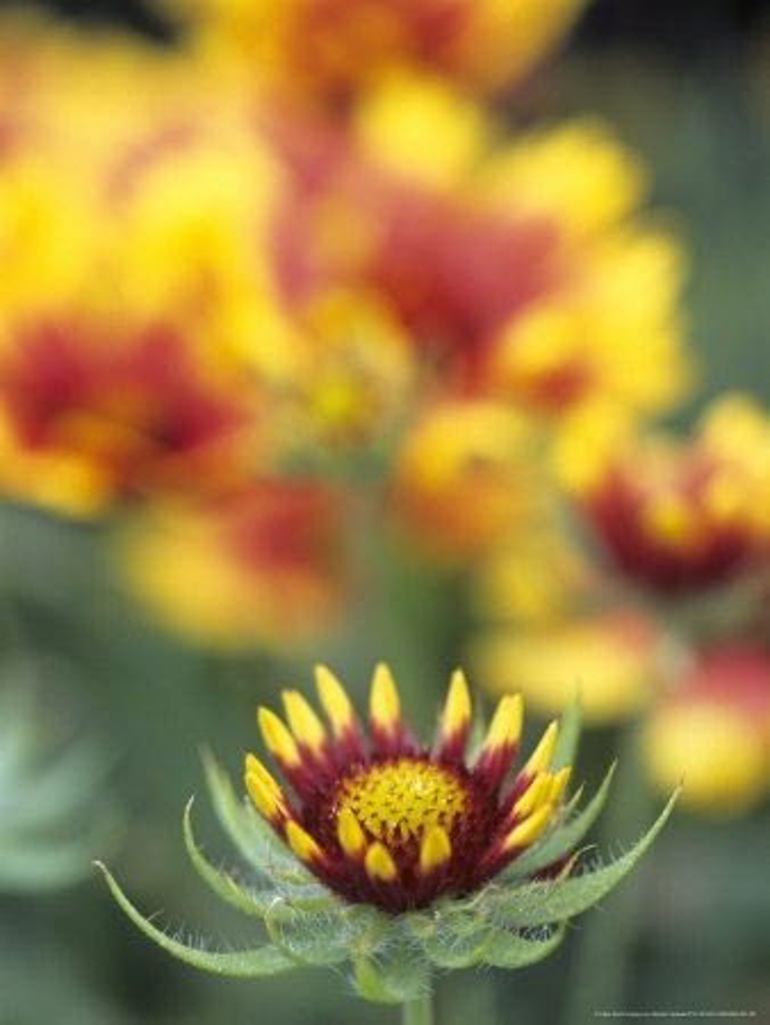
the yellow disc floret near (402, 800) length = 0.01 meters
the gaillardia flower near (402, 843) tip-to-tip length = 0.05 meters
